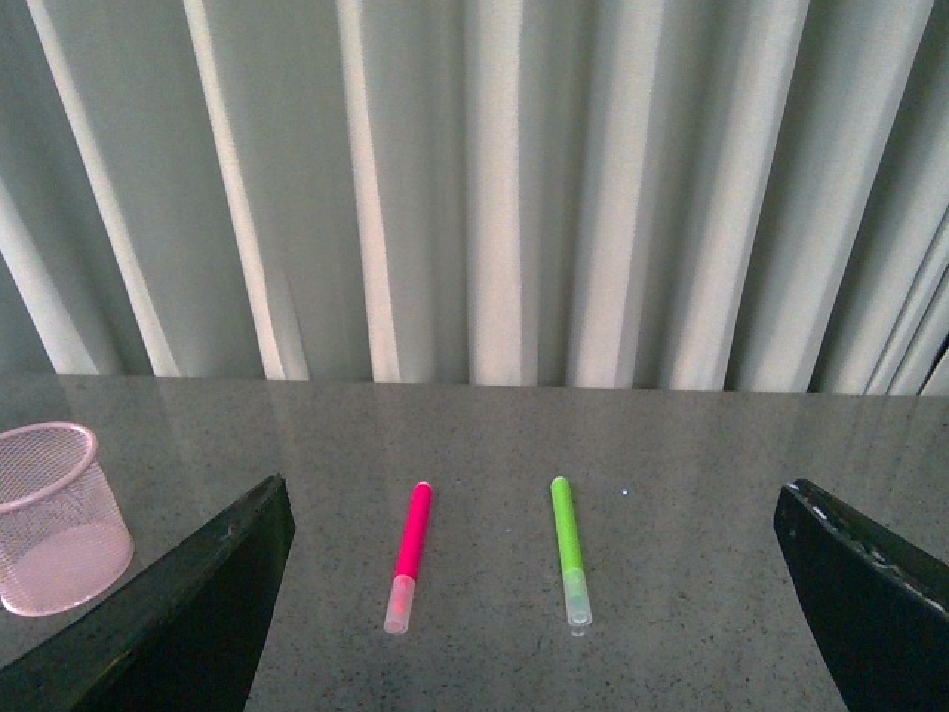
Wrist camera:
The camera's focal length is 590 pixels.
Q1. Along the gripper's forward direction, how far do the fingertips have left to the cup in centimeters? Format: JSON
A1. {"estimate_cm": 18.9}

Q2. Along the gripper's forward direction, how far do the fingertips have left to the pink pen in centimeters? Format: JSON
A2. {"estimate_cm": 20.9}

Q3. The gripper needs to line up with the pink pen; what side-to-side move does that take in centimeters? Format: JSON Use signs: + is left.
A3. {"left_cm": 5.6}

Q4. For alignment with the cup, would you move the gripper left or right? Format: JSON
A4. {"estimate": "left"}

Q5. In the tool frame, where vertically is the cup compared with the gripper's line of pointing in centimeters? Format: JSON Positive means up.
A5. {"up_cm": -19.7}

